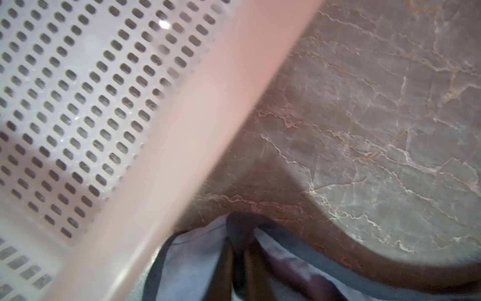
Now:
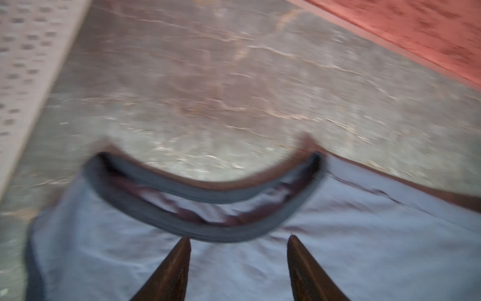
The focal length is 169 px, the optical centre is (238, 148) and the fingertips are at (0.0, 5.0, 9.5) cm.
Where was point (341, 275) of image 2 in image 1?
out of view
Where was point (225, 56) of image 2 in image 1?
[429, 91]
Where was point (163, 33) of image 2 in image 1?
[355, 43]
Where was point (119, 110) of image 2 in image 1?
[277, 130]
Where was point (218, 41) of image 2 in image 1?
[425, 68]
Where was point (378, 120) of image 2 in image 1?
out of view
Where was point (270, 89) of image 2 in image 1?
[479, 153]
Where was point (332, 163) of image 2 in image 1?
out of view
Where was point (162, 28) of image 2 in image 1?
[355, 35]
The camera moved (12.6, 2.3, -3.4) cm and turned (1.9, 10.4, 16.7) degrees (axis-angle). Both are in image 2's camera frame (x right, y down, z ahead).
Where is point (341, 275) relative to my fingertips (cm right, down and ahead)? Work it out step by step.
Match in image 1: out of view, so can't triangulate
Depth by eye ≈ 20.6 cm
Right of the camera ≈ 12.5 cm
Down from the camera ≈ 14.5 cm
Offset = (right, down, depth) - fingertips = (12.5, 14.5, 20.6) - (0.0, 5.0, 9.5) = (12.5, 9.5, 11.1) cm
Would closing now pinch that exact spot? no
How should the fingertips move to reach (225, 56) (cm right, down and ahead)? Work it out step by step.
Match in image 1: (429, 91)
Lens distortion: small
With the camera's turn undone = (429, 91) rotated by (-1.9, -10.4, -16.7) degrees = (351, 65)
Disparity in x = 351 - 225 = 126 px
Pixels from centre = 351 - 238 = 113 px
Depth = (focal length × move right - pixels from centre × move ahead) / disparity = (169 × 12.6 - 113 × (-3.4)) / 126 = (2129.4 - (-384.2)) / 126 = 2513.6 / 126 = 19.9 cm
Right of the camera ≈ -1.6 cm
Down from the camera ≈ -10.3 cm
Offset = (right, down, depth) - fingertips = (-1.6, -10.3, 19.9) - (0.0, 5.0, 9.5) = (-1.6, -15.3, 10.4) cm
Would closing now pinch that exact spot? no
